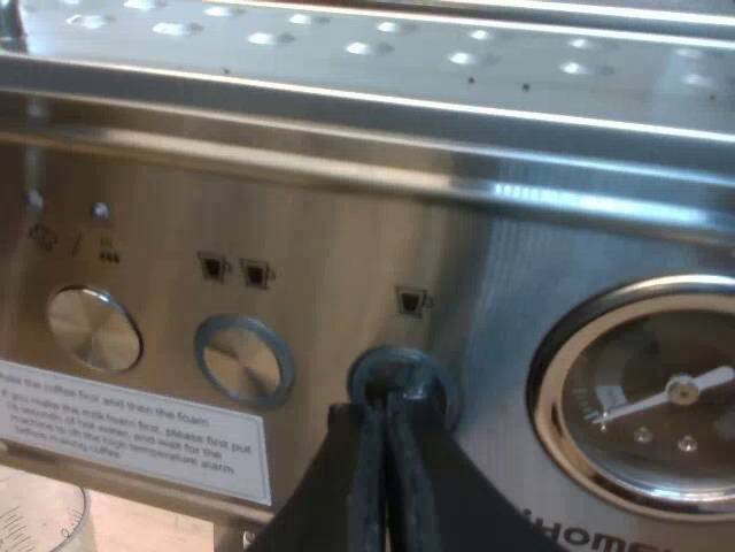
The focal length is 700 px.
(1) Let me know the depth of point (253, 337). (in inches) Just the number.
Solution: 4.8
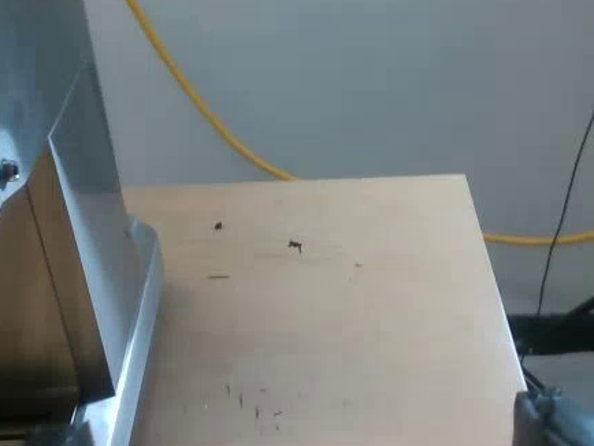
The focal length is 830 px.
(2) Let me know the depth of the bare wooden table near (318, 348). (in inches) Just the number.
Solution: 24.1
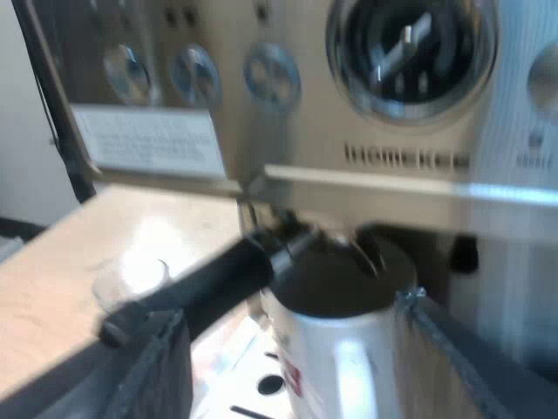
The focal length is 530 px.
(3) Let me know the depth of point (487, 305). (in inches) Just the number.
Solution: 12.3
